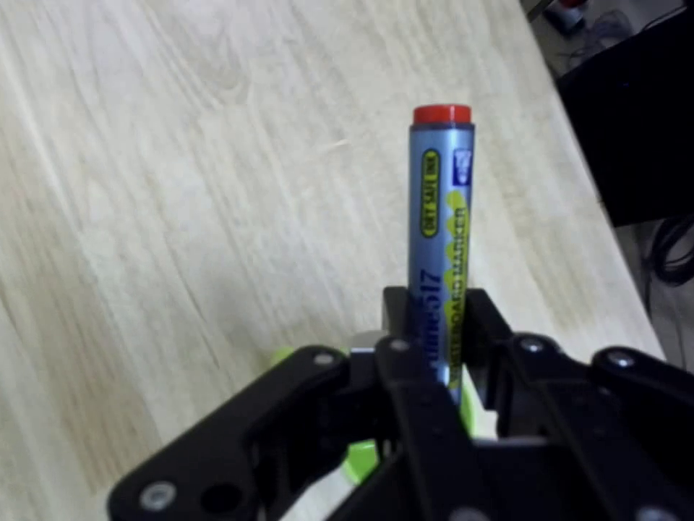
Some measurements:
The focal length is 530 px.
- At what distance from the camera does point (439, 361) appear? Don't use digits.
- sixteen centimetres
- Tell me how far into the scene point (533, 117) sits, measured from the camera. Don't use digits.
- forty-four centimetres
- In the actual world, the marker seen at (440, 209) is how far from point (403, 129)? Don't use digits.
- twenty-eight centimetres
- distance from camera to the marker seen at (440, 209)? Don't use digits.
- fifteen centimetres
- Is point (209, 421) in front of point (73, 489), as seen from the camera?
- yes
- Report the depth value at point (403, 129). Don't use digits.
- forty-one centimetres
- How far is point (596, 223) from point (439, 361)? Don't use digits.
- thirty-five centimetres
